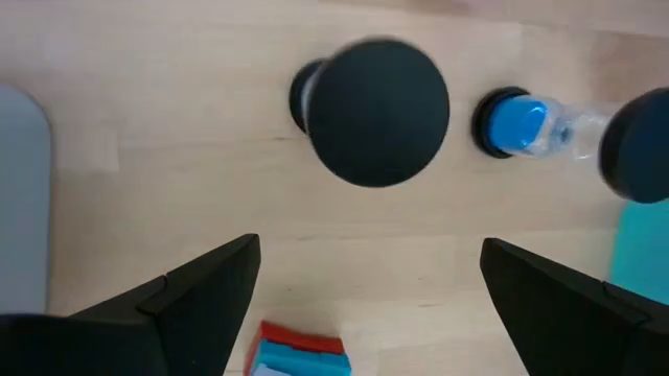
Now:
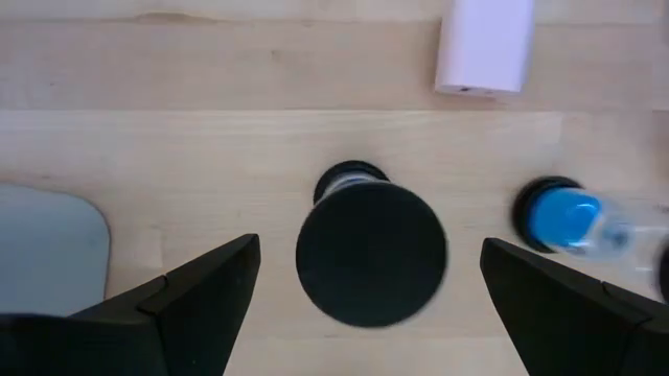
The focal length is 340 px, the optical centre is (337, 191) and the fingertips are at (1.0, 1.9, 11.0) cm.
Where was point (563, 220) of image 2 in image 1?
[518, 125]
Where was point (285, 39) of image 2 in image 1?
out of view
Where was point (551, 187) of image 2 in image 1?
[506, 97]
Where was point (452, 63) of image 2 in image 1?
out of view
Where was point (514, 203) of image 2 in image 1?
[475, 112]
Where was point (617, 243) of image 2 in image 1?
[563, 138]
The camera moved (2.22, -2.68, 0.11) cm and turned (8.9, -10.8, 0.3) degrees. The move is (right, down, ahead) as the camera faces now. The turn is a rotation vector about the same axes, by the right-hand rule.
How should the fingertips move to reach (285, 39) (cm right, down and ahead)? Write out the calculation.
Match in image 1: out of view, so can't triangulate
Estimated depth ≈ 18.6 cm
Right of the camera = (x − centre x) × depth / focal length = (285 − 337) × 18.6 / 340 = -2.8 cm
Down from the camera = (y − centre y) × depth / focal length = (39 − 191) × 18.6 / 340 = -8.3 cm
From the fingertips = (right, down, depth) − fingertips = (-2.8, -8.3, 18.6) − (1.0, 1.9, 11.0) = (-3.8, -10.2, 7.6) cm
Would the fingertips close on that exact spot? no
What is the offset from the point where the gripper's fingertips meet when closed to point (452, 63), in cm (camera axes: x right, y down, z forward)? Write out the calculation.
Match in image 1: out of view, so can't triangulate
Estimated depth ≈ 16.7 cm
Right of the camera = (x − centre x) × depth / focal length = (452 − 337) × 16.7 / 340 = 5.6 cm
Down from the camera = (y − centre y) × depth / focal length = (63 − 191) × 16.7 / 340 = -6.3 cm
From the fingertips = (right, down, depth) − fingertips = (5.6, -6.3, 16.7) − (1.0, 1.9, 11.0) = (4.6, -8.2, 5.7) cm
Would the fingertips close on that exact spot? no
